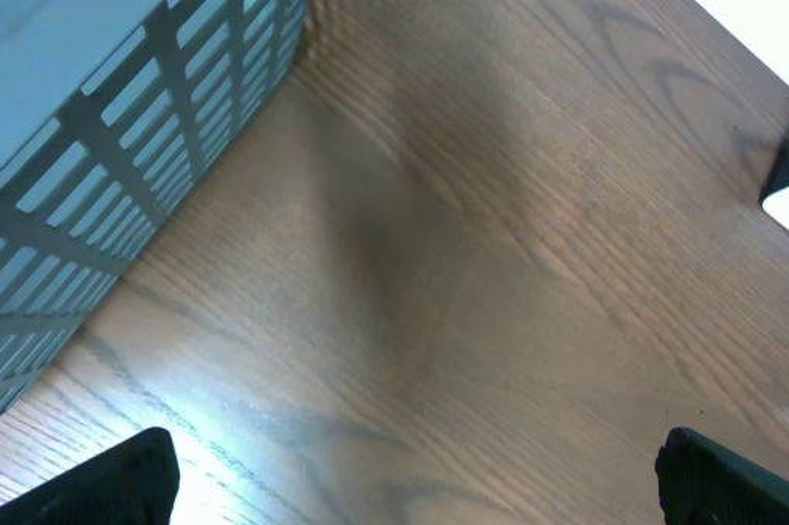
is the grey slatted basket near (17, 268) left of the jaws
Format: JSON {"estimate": true}
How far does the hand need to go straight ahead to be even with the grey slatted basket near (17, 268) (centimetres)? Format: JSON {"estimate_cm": 9.5}
